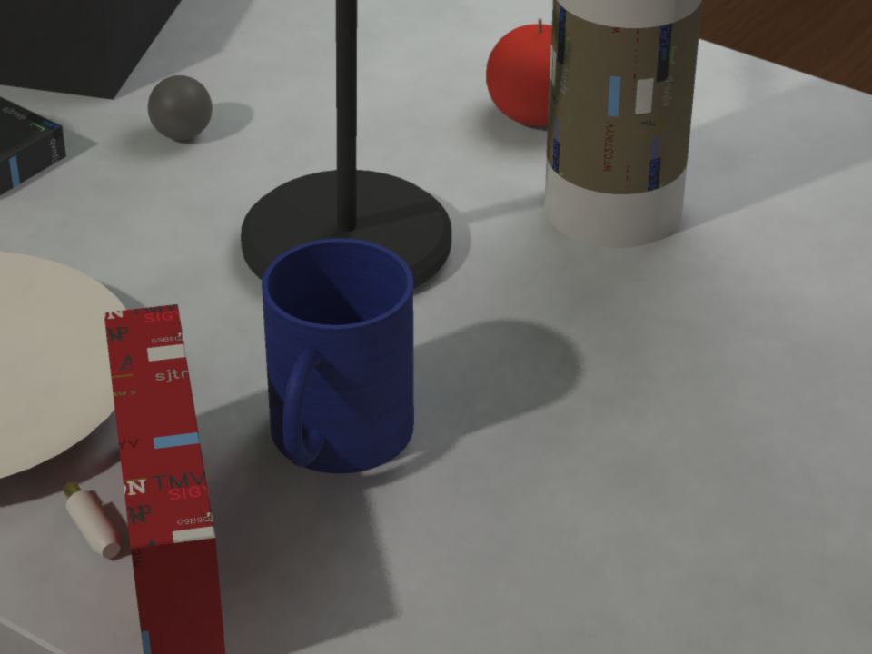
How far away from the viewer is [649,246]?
1.278 metres

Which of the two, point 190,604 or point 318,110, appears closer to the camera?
point 190,604

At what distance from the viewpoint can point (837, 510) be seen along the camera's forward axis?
1088mm

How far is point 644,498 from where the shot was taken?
3.595 feet

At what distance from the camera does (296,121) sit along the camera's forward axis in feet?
4.567

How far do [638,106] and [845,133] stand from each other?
22.9 cm

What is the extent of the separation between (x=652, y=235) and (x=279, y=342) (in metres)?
0.305

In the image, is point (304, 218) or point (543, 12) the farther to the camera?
point (543, 12)

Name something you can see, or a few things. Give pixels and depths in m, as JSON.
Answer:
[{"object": "ball", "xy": [180, 107], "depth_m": 1.343}, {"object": "plug", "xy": [92, 520], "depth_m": 1.059}]

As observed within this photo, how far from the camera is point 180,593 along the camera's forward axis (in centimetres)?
95.7

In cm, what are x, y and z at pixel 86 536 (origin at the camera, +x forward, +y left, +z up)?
(105.7, 17.9, -10.8)

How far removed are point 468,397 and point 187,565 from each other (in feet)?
0.859

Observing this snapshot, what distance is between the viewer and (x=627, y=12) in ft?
3.857

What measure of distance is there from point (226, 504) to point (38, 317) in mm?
194

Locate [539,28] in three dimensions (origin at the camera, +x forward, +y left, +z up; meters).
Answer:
(1.356, -0.068, 0.197)

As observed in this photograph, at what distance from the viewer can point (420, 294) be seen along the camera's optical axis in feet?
4.061

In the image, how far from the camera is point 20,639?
1.022 meters

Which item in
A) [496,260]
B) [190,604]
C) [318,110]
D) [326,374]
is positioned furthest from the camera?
[318,110]
